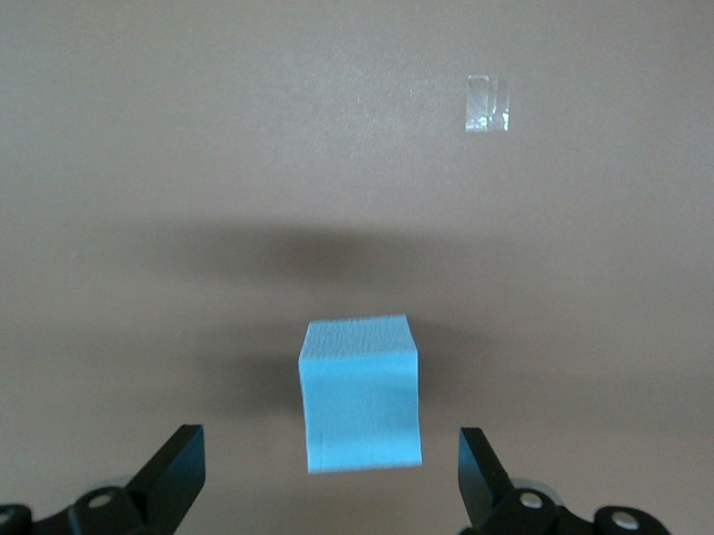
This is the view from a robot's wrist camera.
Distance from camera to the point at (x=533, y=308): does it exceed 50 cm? No.
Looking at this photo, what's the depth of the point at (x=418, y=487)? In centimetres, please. 29.2 cm.
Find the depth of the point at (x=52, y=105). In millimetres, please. 234 mm.
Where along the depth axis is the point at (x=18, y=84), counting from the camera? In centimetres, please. 23.2 cm.
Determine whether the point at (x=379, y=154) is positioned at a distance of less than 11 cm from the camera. No.
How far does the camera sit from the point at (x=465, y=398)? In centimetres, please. 27.8 cm.
